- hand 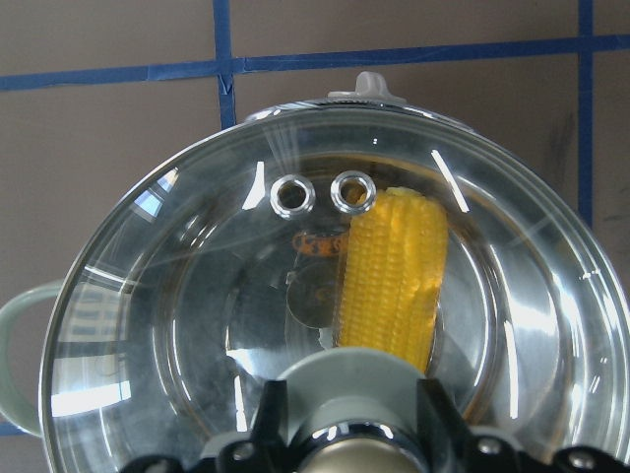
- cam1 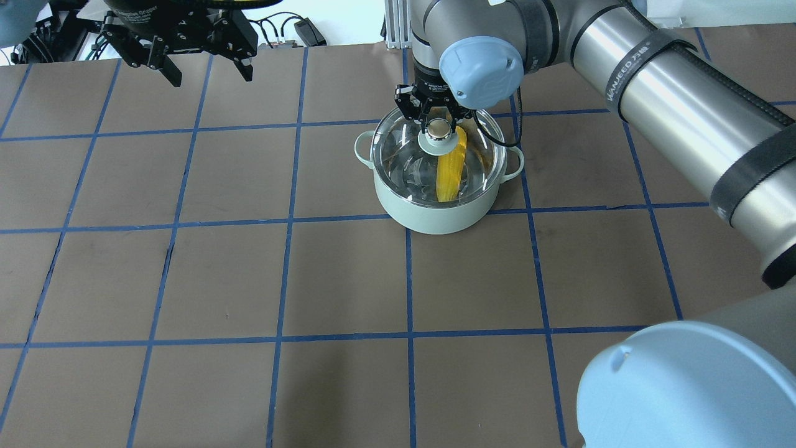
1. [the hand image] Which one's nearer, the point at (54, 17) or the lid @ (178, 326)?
the lid @ (178, 326)
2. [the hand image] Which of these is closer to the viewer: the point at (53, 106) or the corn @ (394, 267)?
the corn @ (394, 267)
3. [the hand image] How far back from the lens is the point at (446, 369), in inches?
approx. 10.8 inches
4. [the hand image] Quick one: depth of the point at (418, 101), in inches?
approx. 12.0 inches
